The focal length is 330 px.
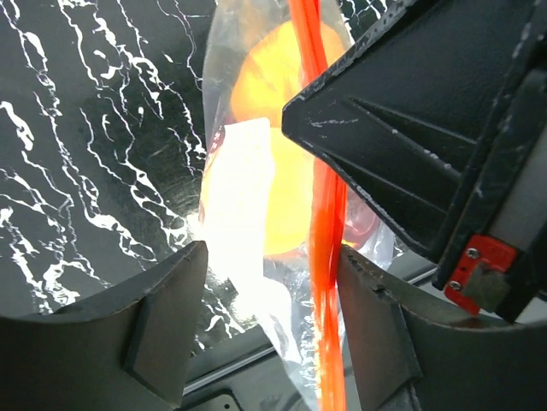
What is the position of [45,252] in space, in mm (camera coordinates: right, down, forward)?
(-244, 46, 352)

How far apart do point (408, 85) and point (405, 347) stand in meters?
0.062

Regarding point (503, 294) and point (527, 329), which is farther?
point (503, 294)

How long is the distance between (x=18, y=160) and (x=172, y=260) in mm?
329

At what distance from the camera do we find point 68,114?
33.7 centimetres

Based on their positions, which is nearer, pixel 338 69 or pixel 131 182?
pixel 338 69

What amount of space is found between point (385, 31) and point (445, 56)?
0.015m

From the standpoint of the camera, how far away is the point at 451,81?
0.076m

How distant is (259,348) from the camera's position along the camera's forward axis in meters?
0.368

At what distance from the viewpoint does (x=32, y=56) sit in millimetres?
331

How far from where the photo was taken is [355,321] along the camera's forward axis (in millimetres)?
107

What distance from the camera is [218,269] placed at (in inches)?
14.01

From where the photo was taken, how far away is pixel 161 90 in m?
0.336

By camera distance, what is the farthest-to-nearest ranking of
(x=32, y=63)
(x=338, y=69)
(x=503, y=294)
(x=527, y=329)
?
1. (x=32, y=63)
2. (x=338, y=69)
3. (x=503, y=294)
4. (x=527, y=329)

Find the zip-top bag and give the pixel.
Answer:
(244, 214)

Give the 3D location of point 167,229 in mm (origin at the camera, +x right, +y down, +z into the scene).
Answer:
(-113, 22, 351)

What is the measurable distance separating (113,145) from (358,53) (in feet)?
1.036

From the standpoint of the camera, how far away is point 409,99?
0.085 m
